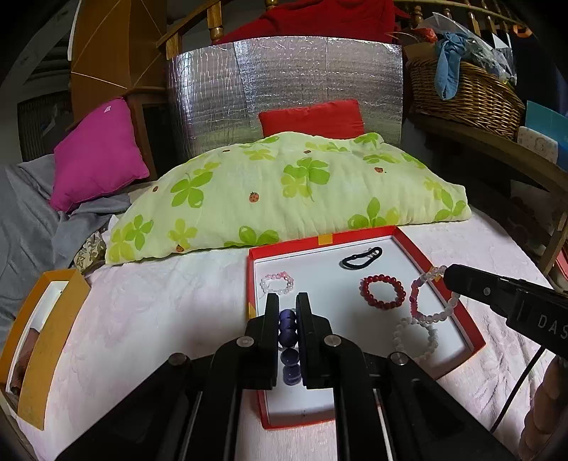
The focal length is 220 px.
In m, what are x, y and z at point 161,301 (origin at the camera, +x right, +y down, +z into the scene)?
(-0.195, 0.092, 0.300)

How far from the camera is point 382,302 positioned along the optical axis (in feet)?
0.831

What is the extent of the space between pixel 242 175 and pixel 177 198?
137mm

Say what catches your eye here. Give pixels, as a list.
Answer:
- red tray [472,332]
- small pink bead bracelet [277,284]
- black hair tie [362,258]
- white bead bracelet [415,337]
- purple bead bracelet [288,333]
- red bead bracelet [383,292]

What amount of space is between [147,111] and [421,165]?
0.991 m

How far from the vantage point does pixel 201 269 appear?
36.1 cm

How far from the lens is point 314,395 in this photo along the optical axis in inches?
7.05

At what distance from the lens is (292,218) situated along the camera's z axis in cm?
37.9

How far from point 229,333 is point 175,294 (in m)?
0.126

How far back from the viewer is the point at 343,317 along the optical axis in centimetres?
25.2

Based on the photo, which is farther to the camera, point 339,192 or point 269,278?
point 339,192

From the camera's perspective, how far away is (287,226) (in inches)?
14.98

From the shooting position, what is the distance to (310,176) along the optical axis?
40.0cm

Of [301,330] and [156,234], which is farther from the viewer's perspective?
[156,234]

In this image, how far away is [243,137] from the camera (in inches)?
33.09

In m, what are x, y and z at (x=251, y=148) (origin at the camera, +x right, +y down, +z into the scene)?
(-0.077, -0.230, 0.488)

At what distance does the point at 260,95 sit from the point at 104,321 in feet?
2.954

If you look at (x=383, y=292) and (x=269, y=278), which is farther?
(x=269, y=278)
